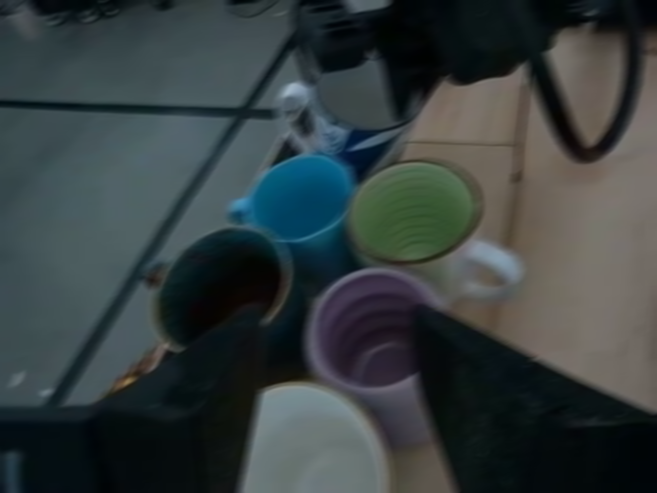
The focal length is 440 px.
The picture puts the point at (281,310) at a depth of 267 mm.
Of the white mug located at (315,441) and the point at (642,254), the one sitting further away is the point at (642,254).
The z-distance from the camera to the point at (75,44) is 3367 mm.
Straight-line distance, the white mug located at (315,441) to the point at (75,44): 4082 mm.
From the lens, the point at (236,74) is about 2514 mm away.
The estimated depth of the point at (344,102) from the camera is 339 mm.
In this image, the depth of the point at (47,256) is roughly 1993 mm.
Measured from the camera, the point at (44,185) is 2342 mm away.
